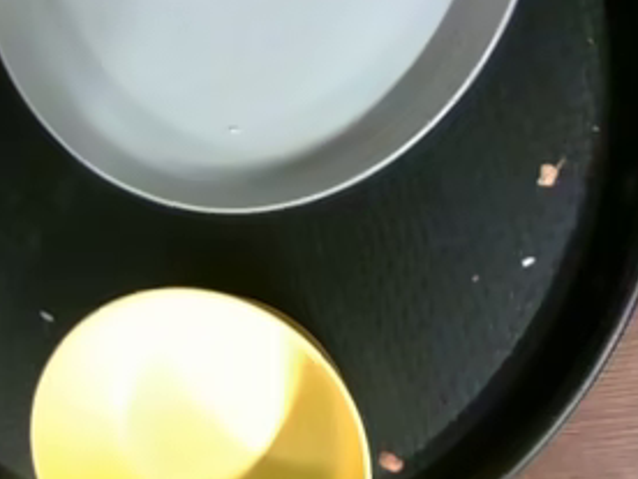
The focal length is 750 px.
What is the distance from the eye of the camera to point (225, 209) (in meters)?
0.260

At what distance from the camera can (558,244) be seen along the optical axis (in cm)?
26.2

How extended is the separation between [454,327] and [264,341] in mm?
67

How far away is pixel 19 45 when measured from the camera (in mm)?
267

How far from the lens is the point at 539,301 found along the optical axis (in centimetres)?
26.6

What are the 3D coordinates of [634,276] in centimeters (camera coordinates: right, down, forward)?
(9.4, 1.2, 24.2)

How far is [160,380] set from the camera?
0.922 ft

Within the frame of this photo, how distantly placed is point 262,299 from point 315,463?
64mm

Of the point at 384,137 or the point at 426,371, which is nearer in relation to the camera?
the point at 384,137

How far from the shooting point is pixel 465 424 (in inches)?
10.79

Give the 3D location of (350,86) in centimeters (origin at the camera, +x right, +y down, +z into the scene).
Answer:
(1.0, -5.1, 26.3)

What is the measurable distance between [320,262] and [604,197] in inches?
3.72

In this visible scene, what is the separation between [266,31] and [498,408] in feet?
0.504

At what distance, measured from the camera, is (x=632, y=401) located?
268 millimetres

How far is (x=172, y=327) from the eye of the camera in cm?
26.7

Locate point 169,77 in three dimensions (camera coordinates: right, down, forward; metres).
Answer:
(-0.055, -0.059, 0.273)

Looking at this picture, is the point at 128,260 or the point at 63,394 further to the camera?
the point at 128,260

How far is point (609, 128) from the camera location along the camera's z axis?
255mm

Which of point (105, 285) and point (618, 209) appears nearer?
point (618, 209)

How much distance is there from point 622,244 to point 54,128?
7.65 inches

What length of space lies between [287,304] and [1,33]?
0.144 meters
